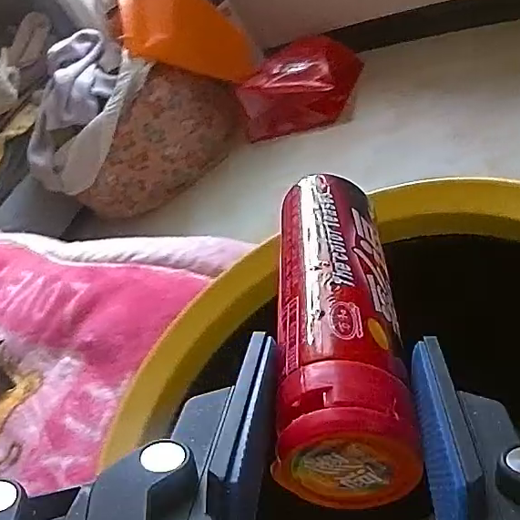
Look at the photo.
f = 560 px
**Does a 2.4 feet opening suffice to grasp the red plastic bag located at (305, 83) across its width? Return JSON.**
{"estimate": true}

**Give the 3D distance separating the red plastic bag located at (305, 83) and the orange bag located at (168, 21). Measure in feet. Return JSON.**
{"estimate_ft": 1.4}

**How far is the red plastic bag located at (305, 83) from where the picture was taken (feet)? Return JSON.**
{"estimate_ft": 4.8}

